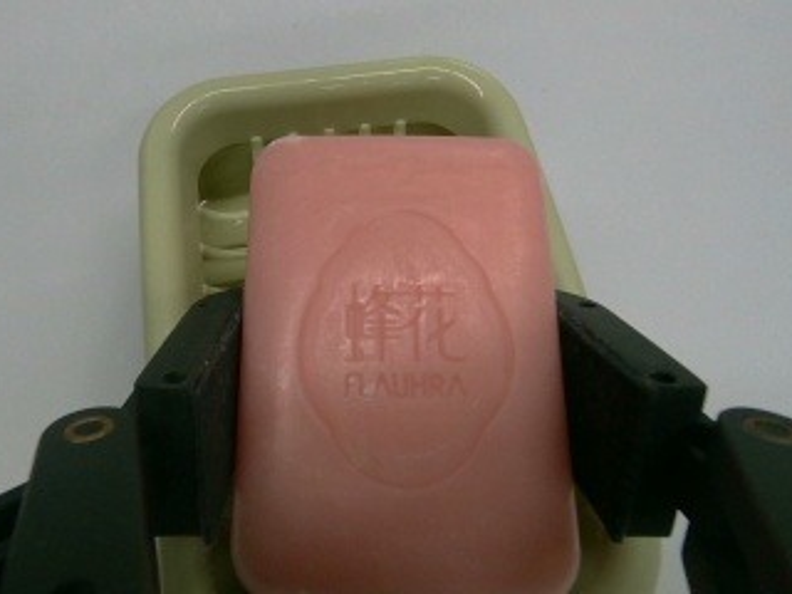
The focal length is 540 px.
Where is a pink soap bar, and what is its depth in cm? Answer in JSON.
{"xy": [404, 496], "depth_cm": 7.5}
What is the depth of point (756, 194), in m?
0.151
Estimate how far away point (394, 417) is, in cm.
7.7
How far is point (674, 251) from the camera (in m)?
0.144
